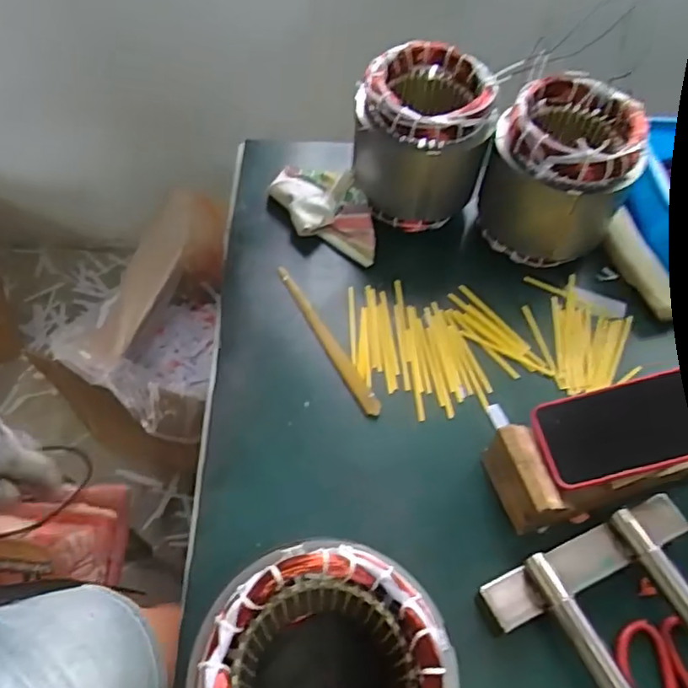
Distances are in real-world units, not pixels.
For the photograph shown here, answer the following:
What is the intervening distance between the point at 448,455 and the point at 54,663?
368mm

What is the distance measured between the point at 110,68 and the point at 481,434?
116.4 centimetres

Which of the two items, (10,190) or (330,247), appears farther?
(10,190)

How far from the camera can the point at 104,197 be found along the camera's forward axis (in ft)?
4.77

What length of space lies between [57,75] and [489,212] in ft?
3.50

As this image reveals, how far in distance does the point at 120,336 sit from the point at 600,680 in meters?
0.90

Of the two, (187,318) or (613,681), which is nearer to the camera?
(613,681)

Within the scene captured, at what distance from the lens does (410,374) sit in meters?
0.61

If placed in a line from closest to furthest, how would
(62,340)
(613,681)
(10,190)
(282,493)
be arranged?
(613,681), (282,493), (62,340), (10,190)

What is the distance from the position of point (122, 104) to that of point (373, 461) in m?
1.13

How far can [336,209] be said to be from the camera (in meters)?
0.70

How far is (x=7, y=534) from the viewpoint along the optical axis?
683 millimetres

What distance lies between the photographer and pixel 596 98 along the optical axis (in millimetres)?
633

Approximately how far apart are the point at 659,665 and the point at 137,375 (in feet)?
2.55

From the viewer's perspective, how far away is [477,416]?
0.59m

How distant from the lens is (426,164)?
62.5 centimetres

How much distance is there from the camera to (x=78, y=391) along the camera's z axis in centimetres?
116.8

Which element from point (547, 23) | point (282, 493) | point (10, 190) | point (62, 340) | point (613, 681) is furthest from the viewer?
point (10, 190)

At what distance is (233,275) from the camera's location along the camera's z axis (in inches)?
26.79

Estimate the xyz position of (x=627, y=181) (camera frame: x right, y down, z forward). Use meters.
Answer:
(0.288, -0.165, 0.594)

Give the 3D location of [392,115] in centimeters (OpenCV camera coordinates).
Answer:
(5.0, -23.4, 59.8)

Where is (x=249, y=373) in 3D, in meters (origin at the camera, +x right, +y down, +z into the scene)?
(-0.100, 0.031, 0.615)

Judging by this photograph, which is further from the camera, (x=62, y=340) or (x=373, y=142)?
(x=62, y=340)
